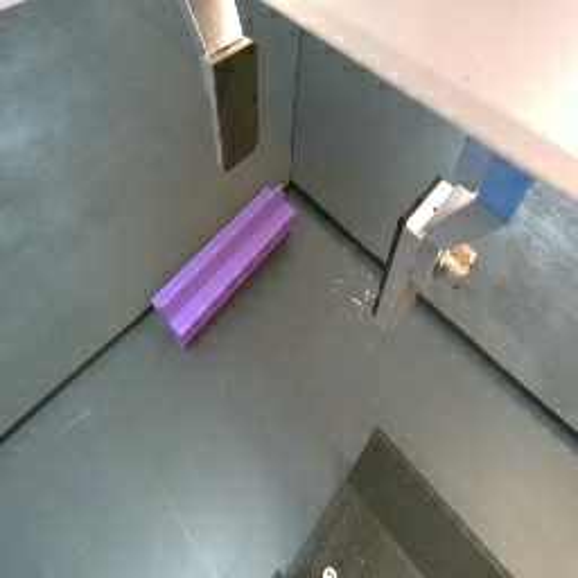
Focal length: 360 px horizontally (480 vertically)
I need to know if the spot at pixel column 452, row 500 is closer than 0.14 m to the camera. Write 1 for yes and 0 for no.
0
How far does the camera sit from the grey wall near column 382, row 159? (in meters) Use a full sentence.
The range from the camera to the grey wall near column 382, row 159 is 0.355 m.
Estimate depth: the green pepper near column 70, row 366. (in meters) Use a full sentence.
I can't find the green pepper in this picture.
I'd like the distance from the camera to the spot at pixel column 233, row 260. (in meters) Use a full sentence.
The camera is separated from the spot at pixel column 233, row 260 by 0.336 m.
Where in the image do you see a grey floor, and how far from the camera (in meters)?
column 204, row 452, 0.281 m
